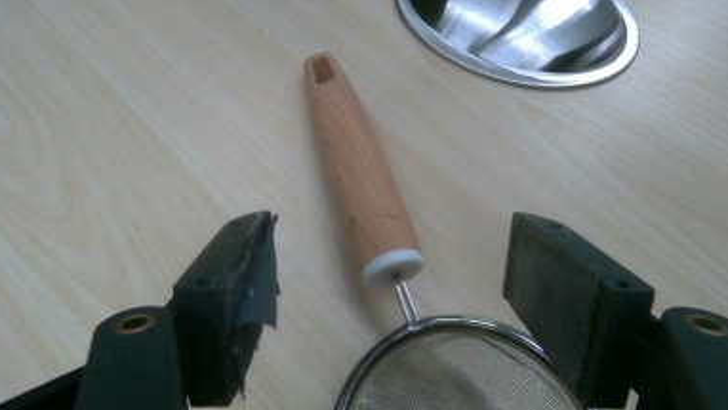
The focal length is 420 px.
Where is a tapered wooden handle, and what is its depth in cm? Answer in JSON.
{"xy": [382, 235], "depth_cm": 13.2}
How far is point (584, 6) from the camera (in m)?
0.252
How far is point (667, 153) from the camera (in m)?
0.198
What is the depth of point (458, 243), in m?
0.163
